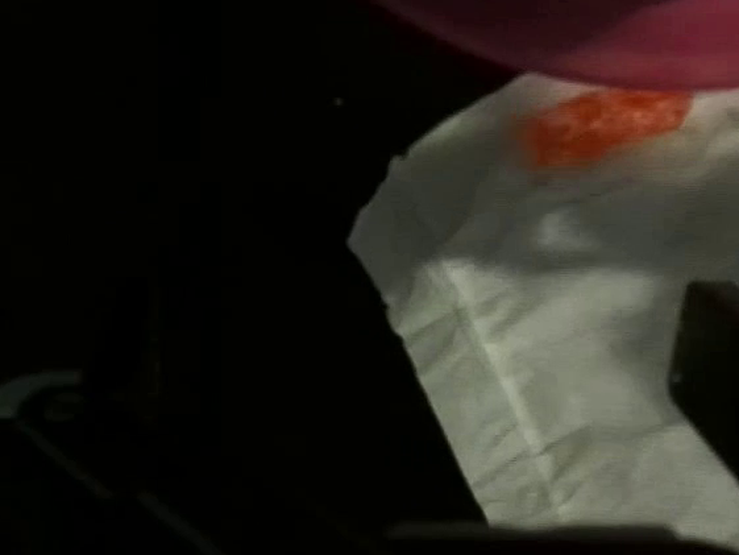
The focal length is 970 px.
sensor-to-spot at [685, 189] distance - 0.210 m
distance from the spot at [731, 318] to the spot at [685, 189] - 0.064 m
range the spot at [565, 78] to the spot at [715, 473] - 0.136 m
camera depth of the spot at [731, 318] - 0.152 m
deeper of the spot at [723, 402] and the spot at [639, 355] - The spot at [639, 355]
